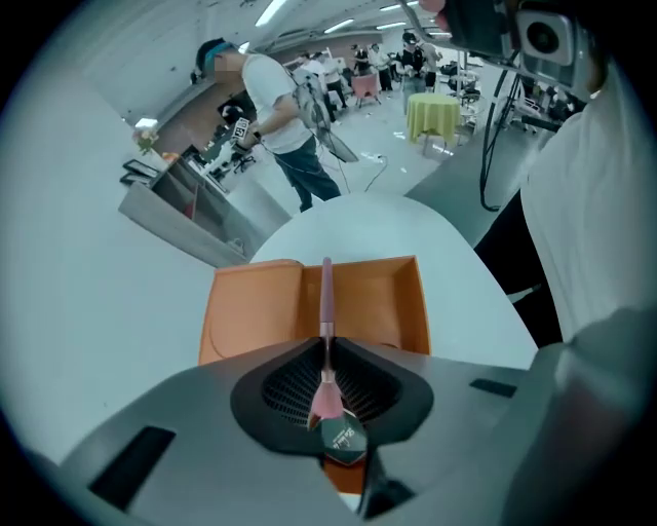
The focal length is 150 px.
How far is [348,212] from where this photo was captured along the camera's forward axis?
27.0 cm

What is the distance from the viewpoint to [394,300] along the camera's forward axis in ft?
0.57

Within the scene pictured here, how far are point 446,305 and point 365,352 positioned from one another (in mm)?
144

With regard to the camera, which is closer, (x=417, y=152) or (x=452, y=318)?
(x=452, y=318)

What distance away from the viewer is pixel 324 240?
259mm

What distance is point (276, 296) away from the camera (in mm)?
156

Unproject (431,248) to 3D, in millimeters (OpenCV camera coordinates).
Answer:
(145, -20, 192)

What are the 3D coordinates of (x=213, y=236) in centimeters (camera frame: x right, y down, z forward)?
(-49.4, -11.1, 57.9)

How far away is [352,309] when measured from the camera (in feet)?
0.60

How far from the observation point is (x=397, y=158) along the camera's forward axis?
190.7cm

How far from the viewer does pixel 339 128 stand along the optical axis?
8.876 ft

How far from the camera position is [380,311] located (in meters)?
0.17

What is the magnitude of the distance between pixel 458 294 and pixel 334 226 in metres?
0.21

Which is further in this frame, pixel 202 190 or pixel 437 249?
pixel 202 190

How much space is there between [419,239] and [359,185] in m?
2.00

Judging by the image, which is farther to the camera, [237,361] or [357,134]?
[357,134]

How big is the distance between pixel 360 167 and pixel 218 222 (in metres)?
2.00

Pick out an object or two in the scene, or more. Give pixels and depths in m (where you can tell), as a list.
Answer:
- slim pink makeup stick [326,292]
- open orange rectangular box [257,313]: 0.153 m
